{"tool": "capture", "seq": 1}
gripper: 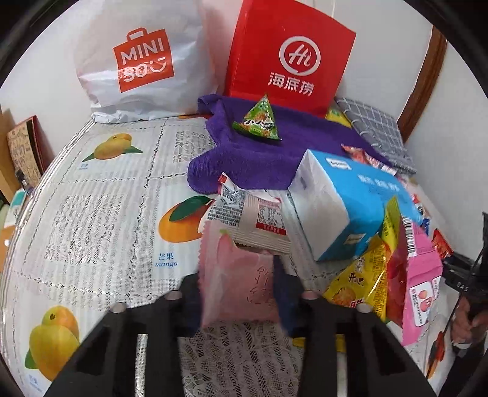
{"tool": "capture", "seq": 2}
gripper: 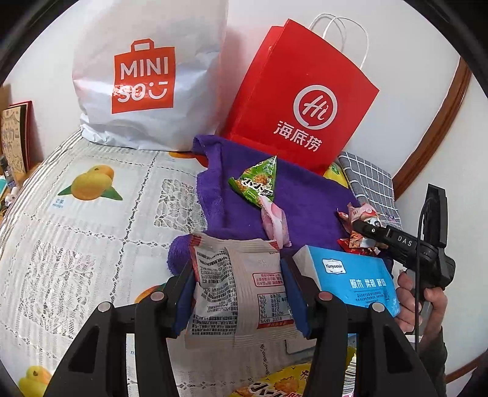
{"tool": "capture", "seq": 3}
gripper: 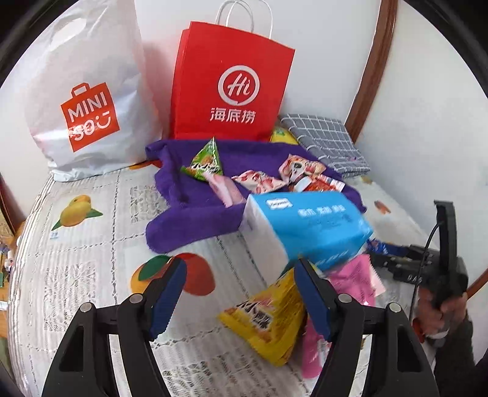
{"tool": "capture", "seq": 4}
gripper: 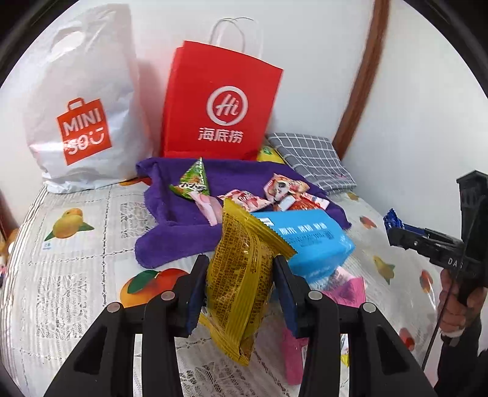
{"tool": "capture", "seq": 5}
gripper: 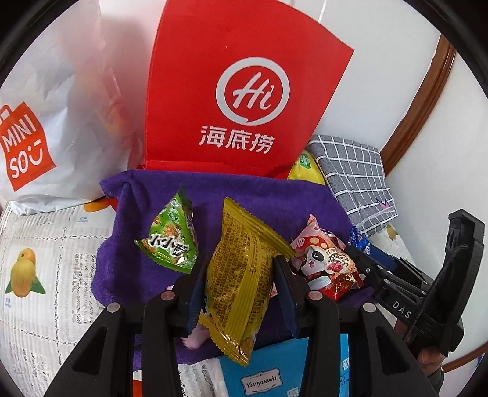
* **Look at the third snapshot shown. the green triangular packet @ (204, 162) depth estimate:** 0.279 meters.
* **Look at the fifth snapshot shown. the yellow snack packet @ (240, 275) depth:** 0.089 meters.
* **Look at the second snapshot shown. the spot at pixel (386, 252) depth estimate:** 0.249 meters.
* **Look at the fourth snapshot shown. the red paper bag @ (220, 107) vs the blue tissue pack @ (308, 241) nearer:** The blue tissue pack.
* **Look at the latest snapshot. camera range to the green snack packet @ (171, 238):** 0.167 meters.
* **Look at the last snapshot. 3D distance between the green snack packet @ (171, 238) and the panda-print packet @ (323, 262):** 0.153 meters.
